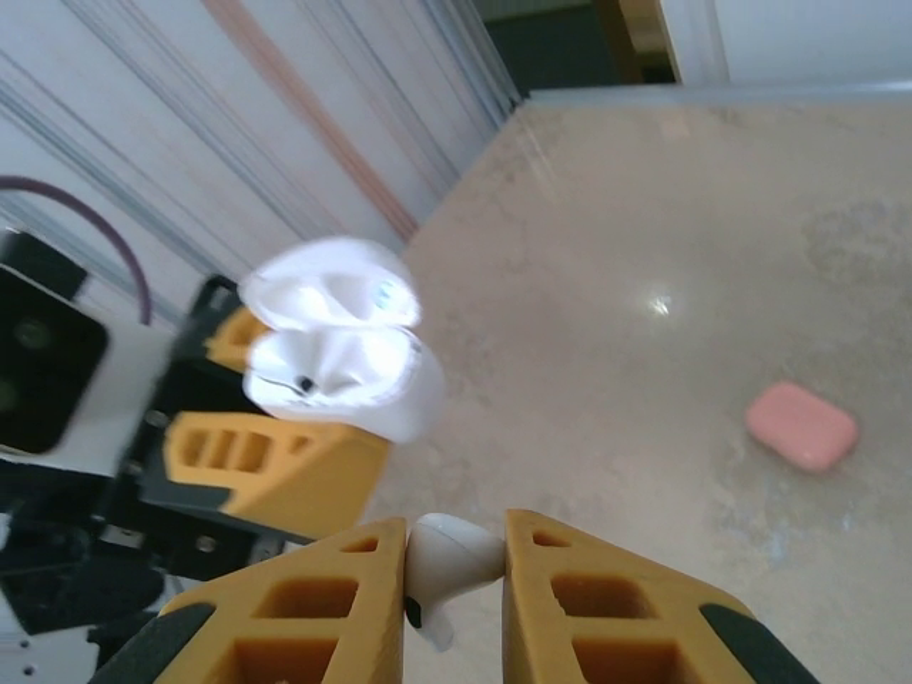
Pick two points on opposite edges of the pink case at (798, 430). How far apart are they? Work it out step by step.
True span ≈ 4.6 cm
Edges: (784, 456), (819, 396)
Span in the image = √((819 - 784)² + (456 - 396)²) = 69 px
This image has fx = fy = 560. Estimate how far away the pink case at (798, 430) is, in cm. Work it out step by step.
Depth = focal length · true span / span in the image = 560 · 4.6 / 69 = 37.3 cm
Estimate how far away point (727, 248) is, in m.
0.48
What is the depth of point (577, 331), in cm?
52.0
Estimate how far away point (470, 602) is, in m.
0.43
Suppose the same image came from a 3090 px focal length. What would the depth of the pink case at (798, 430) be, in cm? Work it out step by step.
Depth = focal length · true span / span in the image = 3090 · 4.6 / 69 = 206.0 cm
